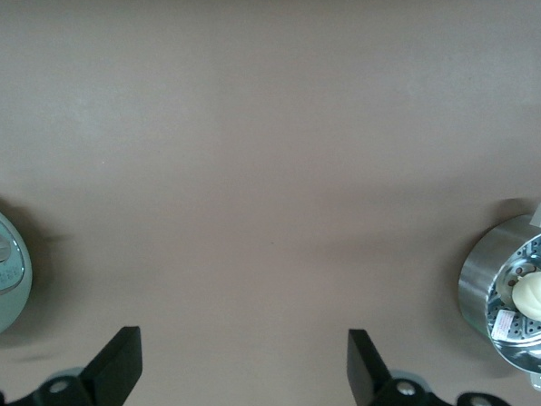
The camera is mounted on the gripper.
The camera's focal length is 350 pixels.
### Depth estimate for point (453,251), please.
22.2 inches

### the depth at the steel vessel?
20.4 inches

